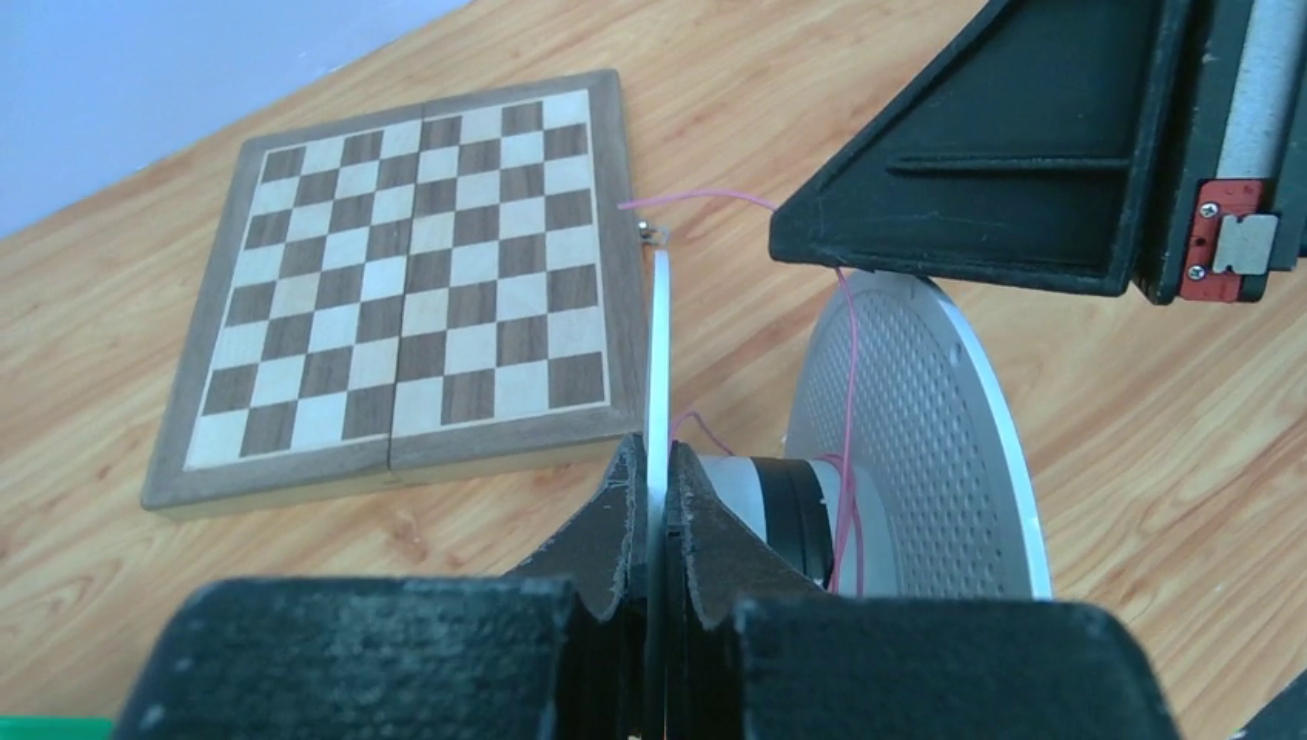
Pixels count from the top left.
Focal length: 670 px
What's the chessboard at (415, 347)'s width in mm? 287 millimetres.
